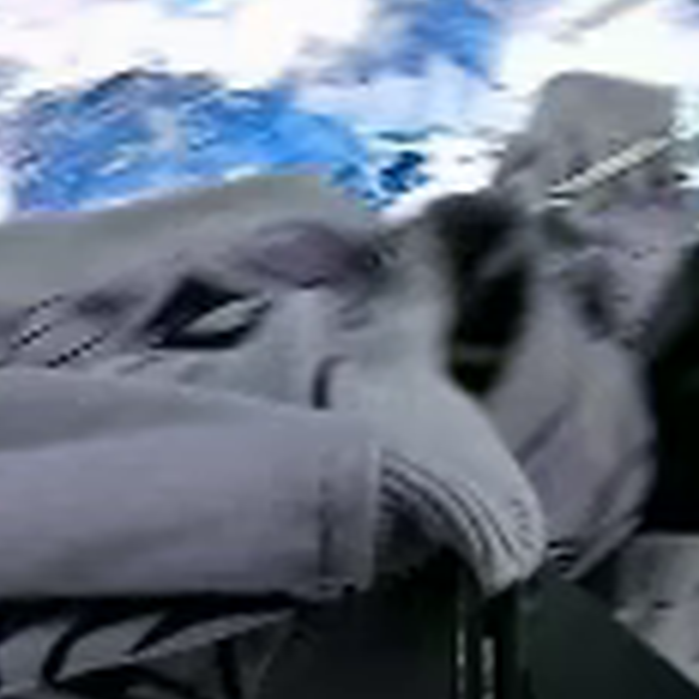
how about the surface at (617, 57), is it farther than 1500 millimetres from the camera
no
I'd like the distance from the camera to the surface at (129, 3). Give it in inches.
27.9 inches or so.
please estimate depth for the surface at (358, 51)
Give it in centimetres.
70.5 centimetres from the camera.
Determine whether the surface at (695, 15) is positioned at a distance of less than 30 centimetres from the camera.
no
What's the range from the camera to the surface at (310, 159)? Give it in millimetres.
I'd say 662 millimetres.
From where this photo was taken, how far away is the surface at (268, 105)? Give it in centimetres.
67.8 centimetres or so.
